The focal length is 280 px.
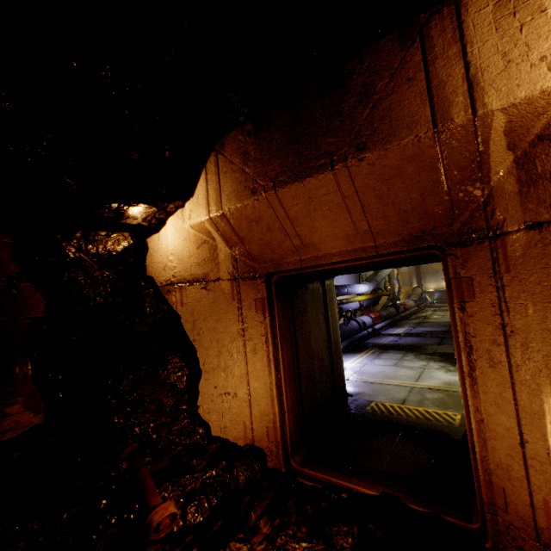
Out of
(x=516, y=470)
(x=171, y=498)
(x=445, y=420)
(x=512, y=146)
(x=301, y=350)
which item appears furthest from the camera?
(x=445, y=420)

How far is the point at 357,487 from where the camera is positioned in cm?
286

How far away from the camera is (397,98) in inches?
79.7

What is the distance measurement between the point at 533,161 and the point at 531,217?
344mm

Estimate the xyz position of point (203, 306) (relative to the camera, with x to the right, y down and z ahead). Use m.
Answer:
(-0.91, 0.39, 3.48)

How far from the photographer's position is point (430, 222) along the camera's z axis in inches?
91.0

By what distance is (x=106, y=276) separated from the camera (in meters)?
3.36

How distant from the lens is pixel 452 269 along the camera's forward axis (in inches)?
89.5

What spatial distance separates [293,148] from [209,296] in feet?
6.53

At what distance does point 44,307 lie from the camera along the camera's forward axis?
3068 millimetres

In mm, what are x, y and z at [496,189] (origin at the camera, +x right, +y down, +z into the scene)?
(1549, -601, 1933)

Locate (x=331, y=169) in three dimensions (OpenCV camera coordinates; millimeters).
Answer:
(478, -902, 2336)

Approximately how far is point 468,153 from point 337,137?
0.97 m

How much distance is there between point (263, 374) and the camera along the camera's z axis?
3.42 meters

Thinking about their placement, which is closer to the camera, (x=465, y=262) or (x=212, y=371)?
(x=465, y=262)

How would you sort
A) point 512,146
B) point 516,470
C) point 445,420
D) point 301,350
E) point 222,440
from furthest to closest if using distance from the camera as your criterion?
1. point 445,420
2. point 301,350
3. point 222,440
4. point 516,470
5. point 512,146

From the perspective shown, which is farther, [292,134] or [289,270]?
[289,270]

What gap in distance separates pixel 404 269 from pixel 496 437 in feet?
89.6

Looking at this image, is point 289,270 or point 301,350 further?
point 301,350

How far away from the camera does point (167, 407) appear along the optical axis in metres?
3.10

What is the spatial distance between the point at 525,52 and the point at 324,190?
57.0 inches

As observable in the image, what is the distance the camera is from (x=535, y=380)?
1.79 m

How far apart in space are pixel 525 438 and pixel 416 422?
2475 mm
